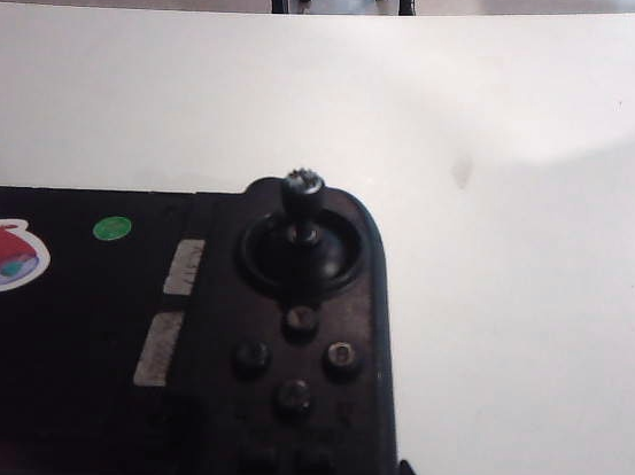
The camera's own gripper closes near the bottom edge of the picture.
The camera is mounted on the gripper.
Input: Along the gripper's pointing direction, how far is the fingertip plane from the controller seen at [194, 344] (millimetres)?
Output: 24 mm or so.
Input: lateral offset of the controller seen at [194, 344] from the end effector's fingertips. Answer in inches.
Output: It comes to 0.9 in to the left.
